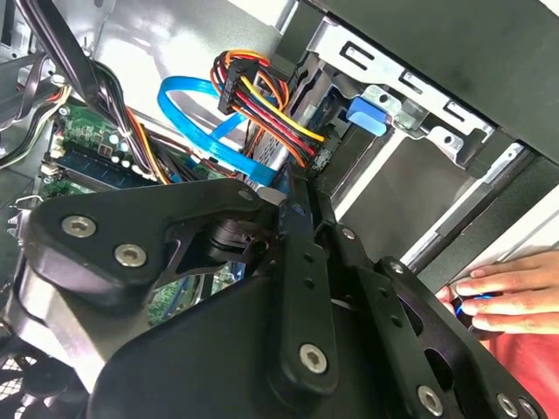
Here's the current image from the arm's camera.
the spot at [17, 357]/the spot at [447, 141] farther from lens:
The spot at [17, 357].
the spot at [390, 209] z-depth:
0.232 m.
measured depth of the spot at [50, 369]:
0.323 m.
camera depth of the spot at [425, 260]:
0.171 m.
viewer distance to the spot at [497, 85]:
0.123 m.
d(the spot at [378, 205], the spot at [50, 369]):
0.335 m.
